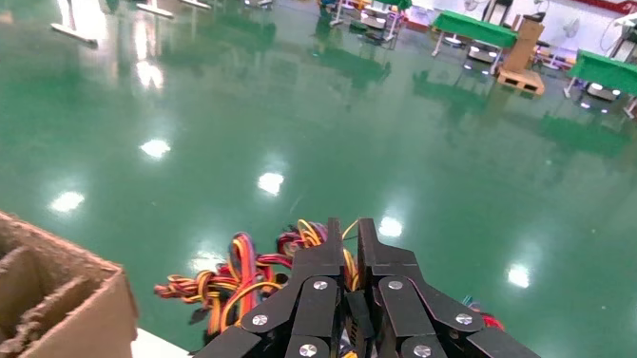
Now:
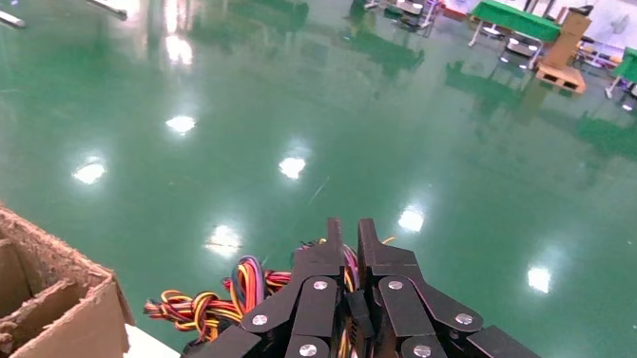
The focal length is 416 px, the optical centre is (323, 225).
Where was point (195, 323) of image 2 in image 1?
[200, 296]
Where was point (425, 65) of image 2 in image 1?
[392, 77]
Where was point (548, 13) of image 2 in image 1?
[504, 21]
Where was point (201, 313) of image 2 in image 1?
[203, 288]
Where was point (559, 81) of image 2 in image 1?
[520, 84]
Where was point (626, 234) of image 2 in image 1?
[590, 222]
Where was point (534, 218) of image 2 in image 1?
[504, 214]
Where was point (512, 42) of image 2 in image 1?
[473, 50]
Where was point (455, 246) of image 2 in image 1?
[431, 244]
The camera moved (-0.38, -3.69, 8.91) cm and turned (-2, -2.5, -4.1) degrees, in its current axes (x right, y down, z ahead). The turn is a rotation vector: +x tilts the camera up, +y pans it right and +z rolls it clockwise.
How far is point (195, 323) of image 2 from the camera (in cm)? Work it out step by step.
Same point in image 1: (200, 296)
Lens distortion: small
Without the rotation = (200, 296) rotated by (2, 2.5, 4.1) degrees = (216, 272)
Shift in y = 272 - 323 = -51 px
Pixels from centre = 272 - 225 = 47 px
Depth = (focal length × move down - pixels from centre × move ahead) / shift = (416 × (-3.69) - 47 × 8.91) / (-51) = (-1535.04 - 418.77) / (-51) = -1953.81 / (-51) = 38.3 cm
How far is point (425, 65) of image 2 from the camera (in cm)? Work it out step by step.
Same point in image 1: (392, 77)
Lens distortion: small
Without the rotation = (392, 77) rotated by (2, 2.5, 4.1) degrees = (423, 65)
Shift in x = 423 - 425 = -2 px, too small to triangulate
Depth ≈ 488.9 cm
